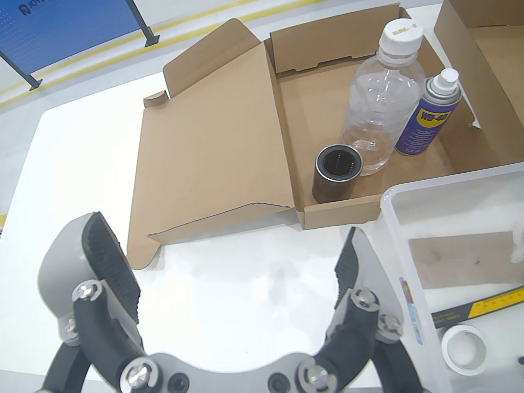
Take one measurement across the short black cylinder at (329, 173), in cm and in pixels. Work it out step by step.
Actual size ≈ 4.5 cm
Opposite edges: (314, 172), (357, 177)
Apparent size = √((357 − 314)² + (177 − 172)²) = 43 px
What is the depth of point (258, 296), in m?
0.308
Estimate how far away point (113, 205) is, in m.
0.430
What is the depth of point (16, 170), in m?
2.001
